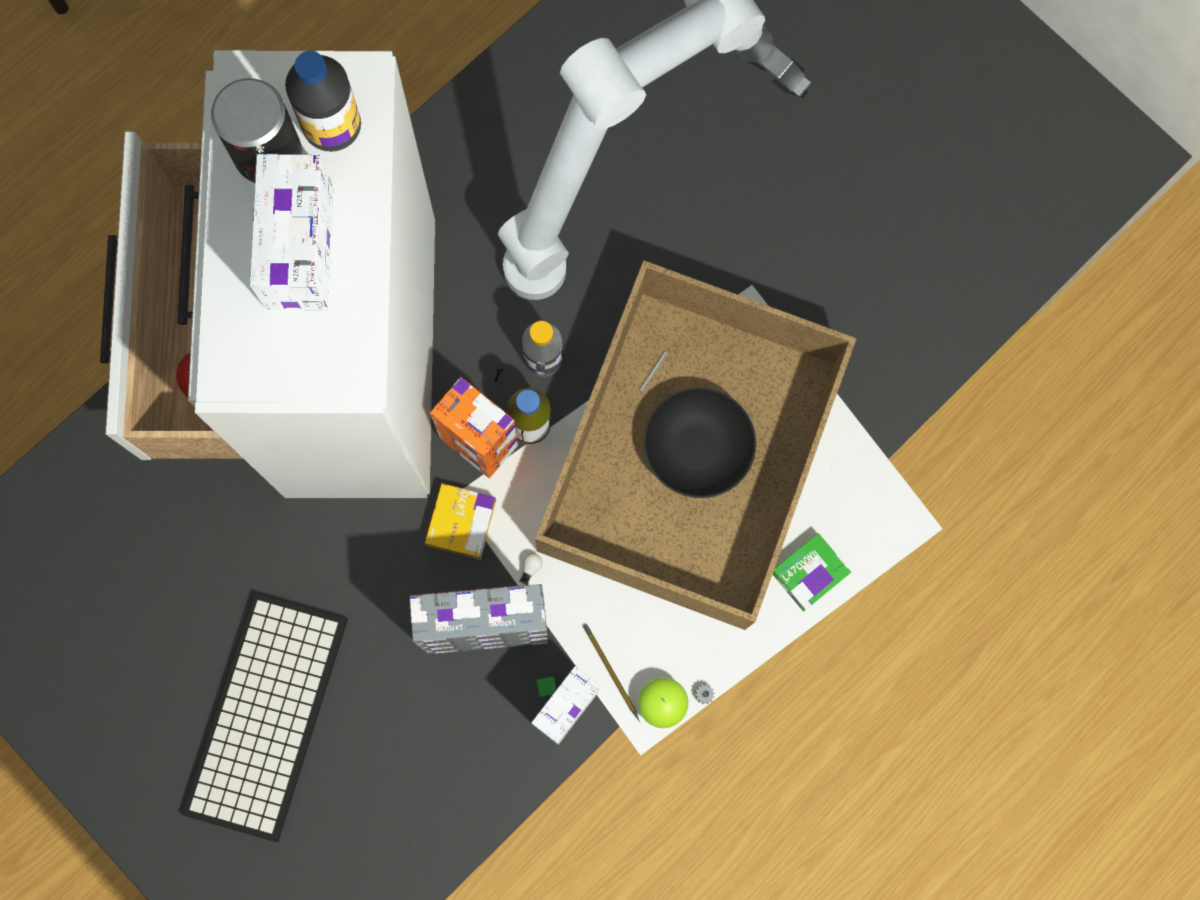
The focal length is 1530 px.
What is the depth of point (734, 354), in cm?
213.1
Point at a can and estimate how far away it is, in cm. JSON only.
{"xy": [253, 123], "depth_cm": 152.9}
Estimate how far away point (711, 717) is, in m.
2.78
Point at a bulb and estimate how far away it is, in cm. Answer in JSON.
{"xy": [530, 567], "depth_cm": 204.4}
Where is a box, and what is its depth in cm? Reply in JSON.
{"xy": [811, 572], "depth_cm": 204.5}
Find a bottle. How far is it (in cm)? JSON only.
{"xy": [542, 349], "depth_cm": 201.5}
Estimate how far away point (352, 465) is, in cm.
185.9
